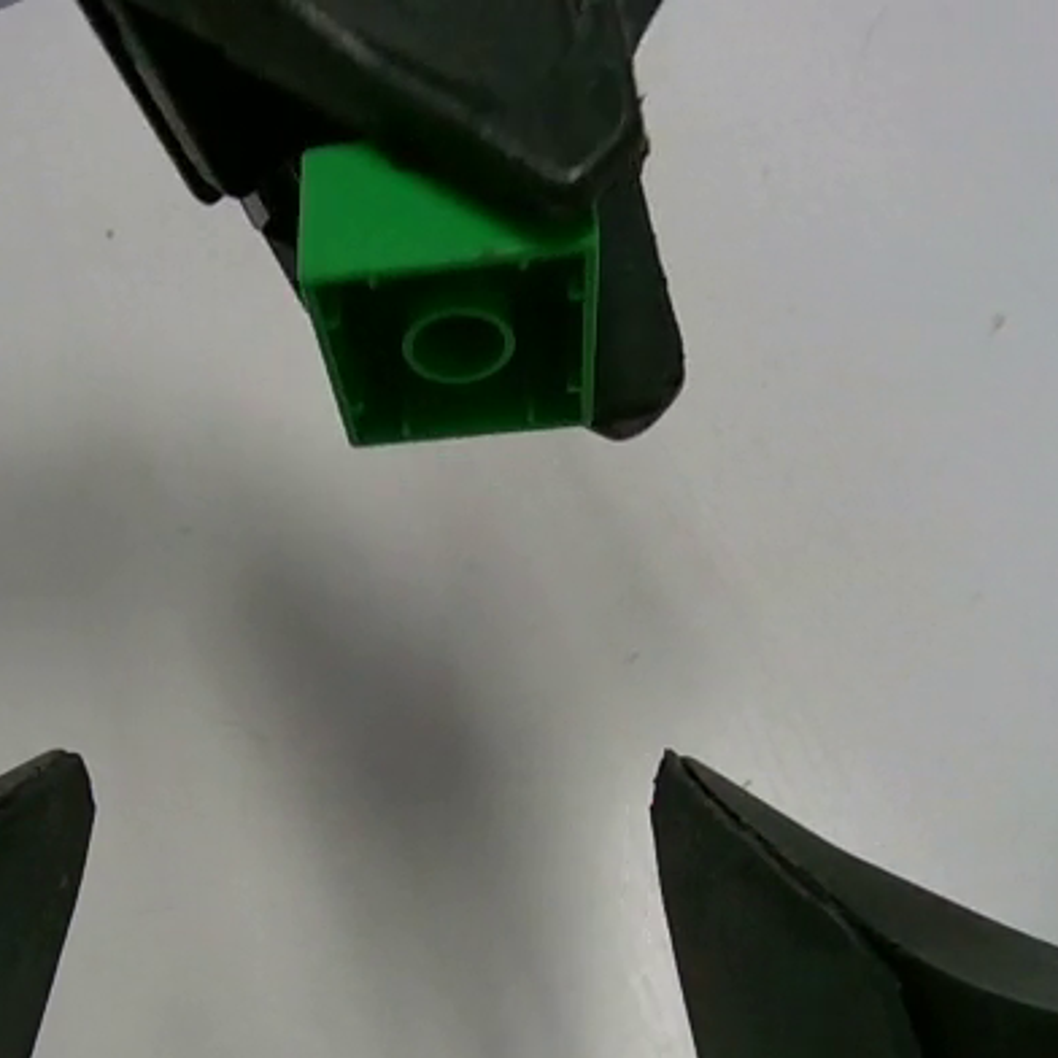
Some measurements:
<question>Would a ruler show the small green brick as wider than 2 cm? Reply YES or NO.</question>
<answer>YES</answer>
